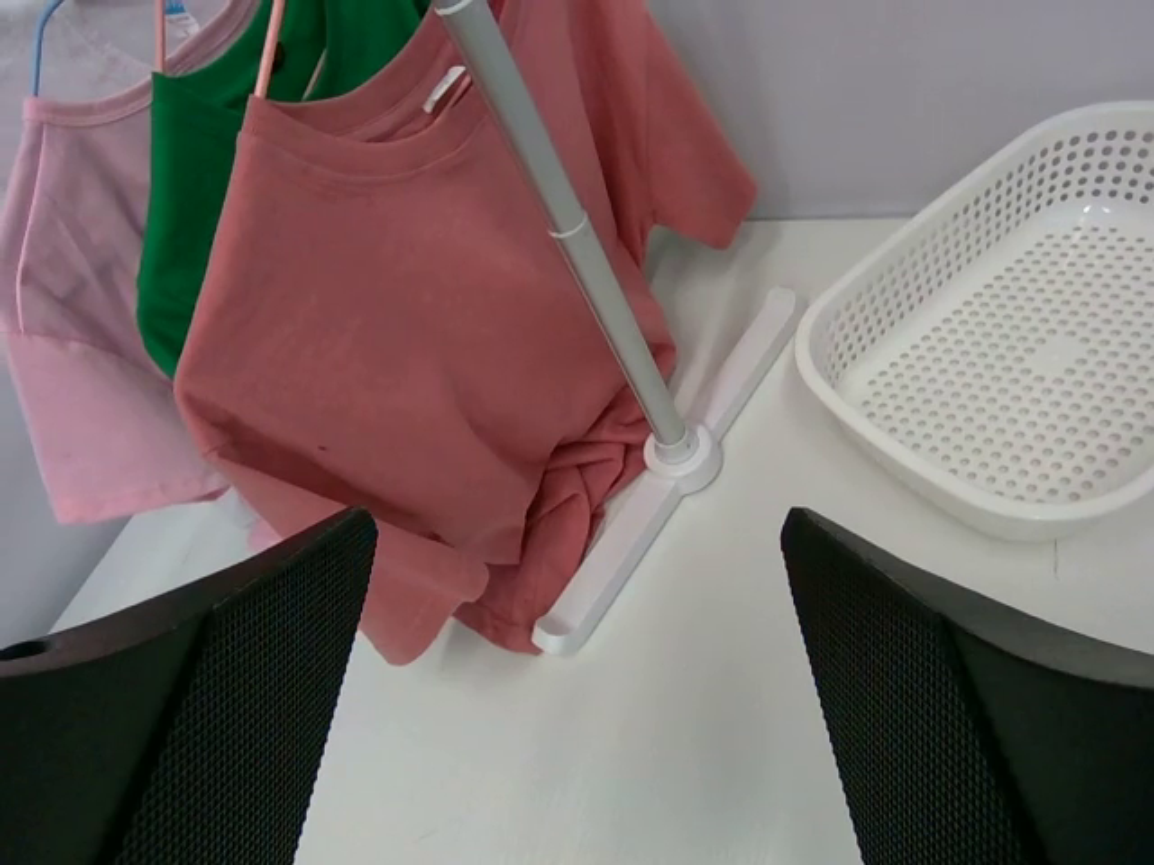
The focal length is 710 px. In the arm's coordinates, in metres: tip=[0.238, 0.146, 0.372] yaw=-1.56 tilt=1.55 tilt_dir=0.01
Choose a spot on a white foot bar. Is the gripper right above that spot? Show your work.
White foot bar: pixel (668, 487)
Spot straight below the gripper: (798, 814)
Error right in the image ≈ -0.055 m
Error up in the image ≈ 0.232 m
Image right, in the arm's axes = (cos(yaw), sin(yaw)) = (cos(-1.56), sin(-1.56)) = (0.011, -1.000)
Image up, in the arm's axes = (-sin(yaw), cos(yaw)) = (1.000, 0.011)
Move = error right * image right + error up * image up = -0.055 * (0.011, -1.000) + 0.232 * (1.000, 0.011) = (0.231, 0.058) m
New position = tip + move = (0.238, 0.146) + (0.231, 0.058) = (0.469, 0.204) m
Distance to move = sqrt(0.231^2 + 0.058^2) = 0.238 m
Lined up (within 0.02 m)? 0.238 >= 0.02, so no
